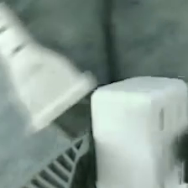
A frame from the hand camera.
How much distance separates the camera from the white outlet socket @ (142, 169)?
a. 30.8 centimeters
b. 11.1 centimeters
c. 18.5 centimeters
b. 11.1 centimeters
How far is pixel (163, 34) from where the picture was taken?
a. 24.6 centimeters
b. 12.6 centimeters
b. 12.6 centimeters
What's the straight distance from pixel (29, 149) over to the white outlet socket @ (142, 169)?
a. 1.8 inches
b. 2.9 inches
a. 1.8 inches
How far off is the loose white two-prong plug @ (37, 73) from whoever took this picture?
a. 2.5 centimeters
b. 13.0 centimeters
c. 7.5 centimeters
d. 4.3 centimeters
b. 13.0 centimeters
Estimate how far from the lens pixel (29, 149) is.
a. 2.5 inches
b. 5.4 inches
b. 5.4 inches
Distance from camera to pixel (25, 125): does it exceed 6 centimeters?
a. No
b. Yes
b. Yes
